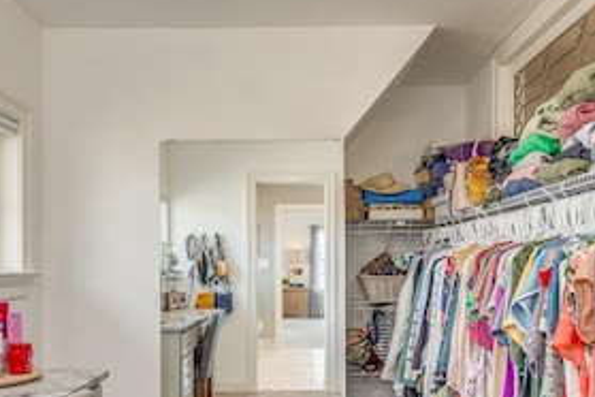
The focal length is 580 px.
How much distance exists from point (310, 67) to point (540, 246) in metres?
1.68

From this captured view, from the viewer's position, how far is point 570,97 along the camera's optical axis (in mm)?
2136

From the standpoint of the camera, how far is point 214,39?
3126 mm

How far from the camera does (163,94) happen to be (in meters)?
3.11

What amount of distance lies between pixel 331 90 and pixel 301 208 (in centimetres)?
62

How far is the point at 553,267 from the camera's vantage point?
160 cm

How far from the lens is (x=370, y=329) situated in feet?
11.7

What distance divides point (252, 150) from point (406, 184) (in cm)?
134

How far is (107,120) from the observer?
3102 mm

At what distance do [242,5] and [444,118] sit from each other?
5.79 ft

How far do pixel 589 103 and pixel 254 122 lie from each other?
5.23 ft

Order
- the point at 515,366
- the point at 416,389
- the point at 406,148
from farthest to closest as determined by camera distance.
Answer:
the point at 406,148, the point at 416,389, the point at 515,366

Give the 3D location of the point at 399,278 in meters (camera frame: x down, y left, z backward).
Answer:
(0.51, -0.63, -3.56)

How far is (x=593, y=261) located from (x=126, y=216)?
7.50 feet

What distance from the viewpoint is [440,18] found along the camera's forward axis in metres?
3.02

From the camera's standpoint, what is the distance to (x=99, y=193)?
3064 mm

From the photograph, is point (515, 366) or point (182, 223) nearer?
point (515, 366)

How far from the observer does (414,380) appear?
2567mm

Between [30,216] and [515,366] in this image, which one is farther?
[30,216]

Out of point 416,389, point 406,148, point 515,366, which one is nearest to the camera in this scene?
point 515,366

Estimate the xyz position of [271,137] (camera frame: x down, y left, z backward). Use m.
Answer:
(-0.29, 0.13, -3.07)

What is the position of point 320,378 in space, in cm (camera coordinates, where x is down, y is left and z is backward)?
(96, -12, -299)

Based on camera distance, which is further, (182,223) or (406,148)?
(406,148)
